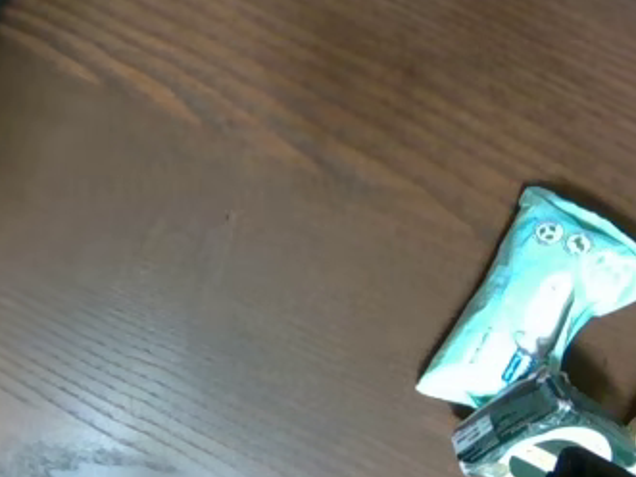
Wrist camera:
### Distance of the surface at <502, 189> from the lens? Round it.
0.36 metres.

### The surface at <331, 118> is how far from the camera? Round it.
0.35 metres.

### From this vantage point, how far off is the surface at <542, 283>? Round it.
0.33 metres.

